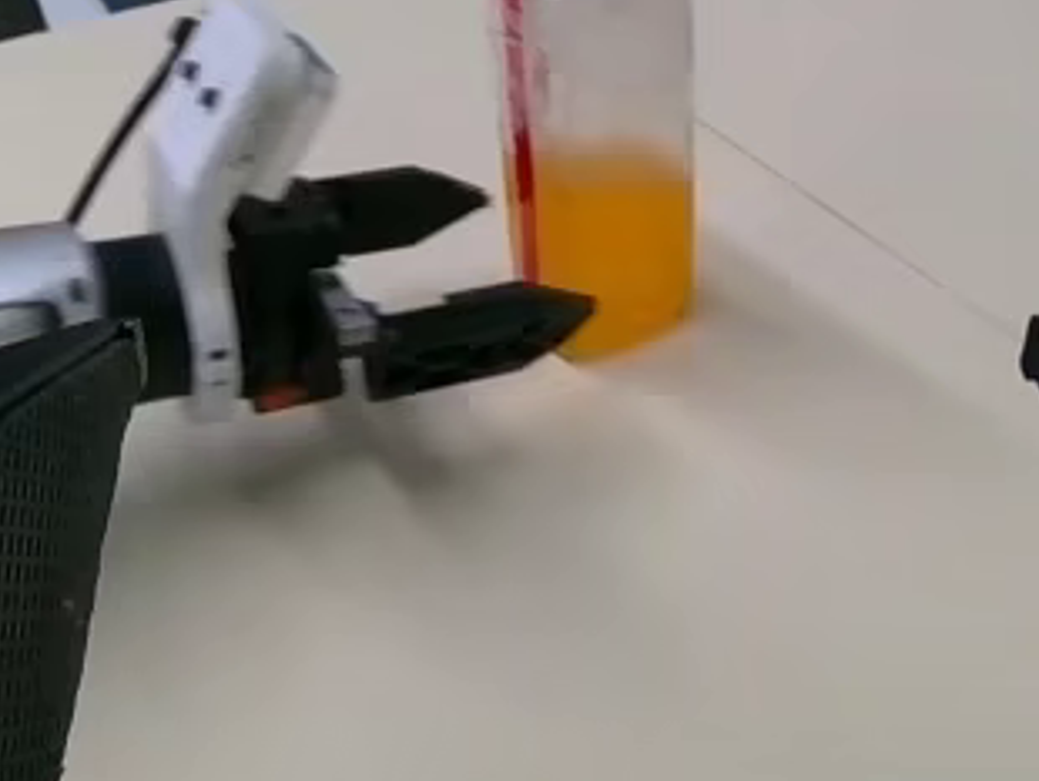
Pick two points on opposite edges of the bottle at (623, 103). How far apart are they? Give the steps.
Actual size ≈ 5.6 cm
Endpoints: (509, 110), (693, 99)
Apparent size = √((693 - 509)² + (110 - 99)²) = 184 px
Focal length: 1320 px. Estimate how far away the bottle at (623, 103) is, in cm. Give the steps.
Depth = focal length × actual size / apparent size = 1320 × 5.6 / 184 = 40.2 cm
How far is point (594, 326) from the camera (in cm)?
42.1
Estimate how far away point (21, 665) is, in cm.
7.7
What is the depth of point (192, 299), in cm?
33.4
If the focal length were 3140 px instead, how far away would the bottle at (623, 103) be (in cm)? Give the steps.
Depth = focal length × actual size / apparent size = 3140 × 5.6 / 184 = 95.6 cm
